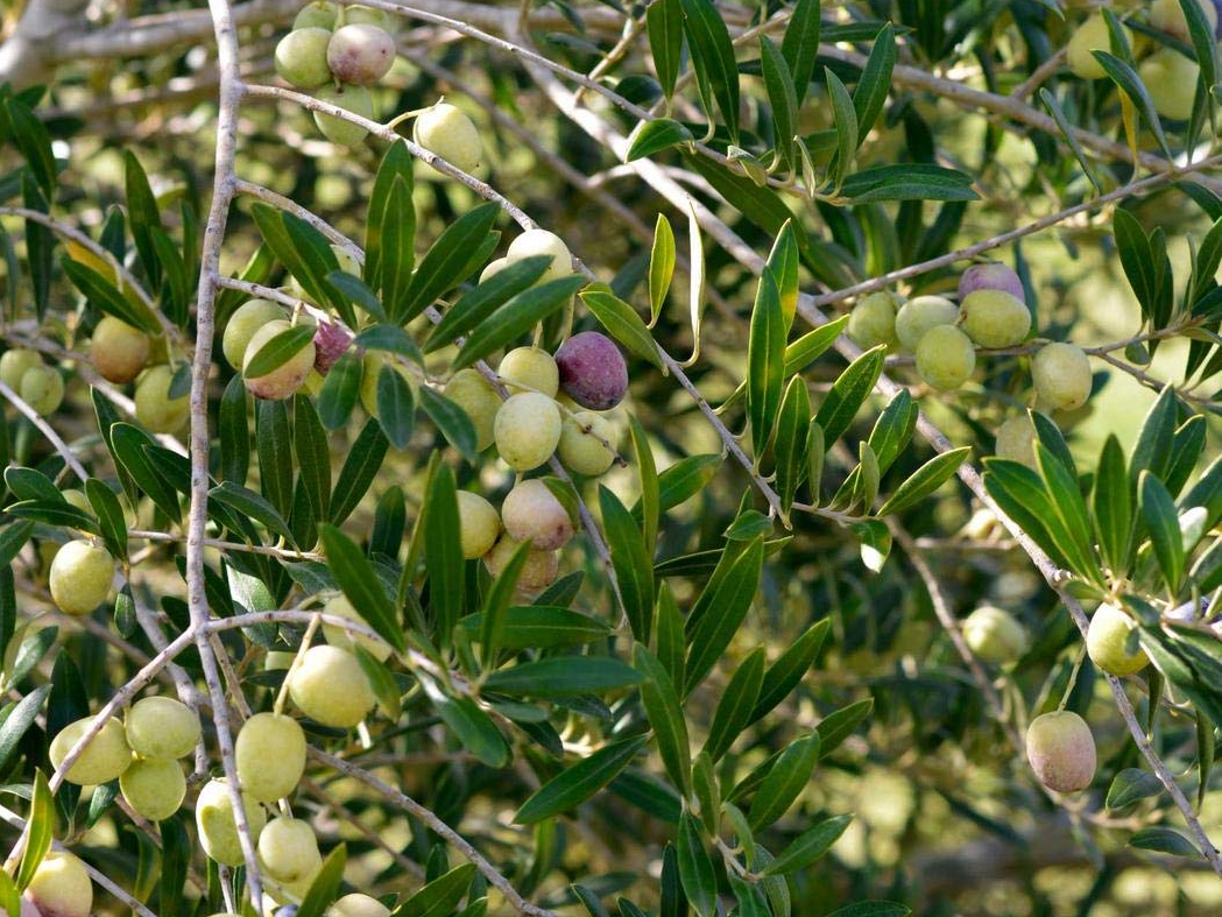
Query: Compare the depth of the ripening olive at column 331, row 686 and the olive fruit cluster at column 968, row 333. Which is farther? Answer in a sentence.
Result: As for the ripening olive at column 331, row 686 and the olive fruit cluster at column 968, row 333, the farther away is the olive fruit cluster.
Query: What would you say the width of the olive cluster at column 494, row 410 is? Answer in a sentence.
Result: Width-wise, the olive cluster at column 494, row 410 comes in at 10.3 centimetres.
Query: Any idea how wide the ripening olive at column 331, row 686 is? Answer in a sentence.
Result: To grasp the ripening olive at column 331, row 686, the gripper must open about 2.1 centimetres.
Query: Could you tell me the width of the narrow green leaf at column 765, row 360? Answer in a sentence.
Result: The breadth of the narrow green leaf at column 765, row 360 is about 0.9 centimetres.
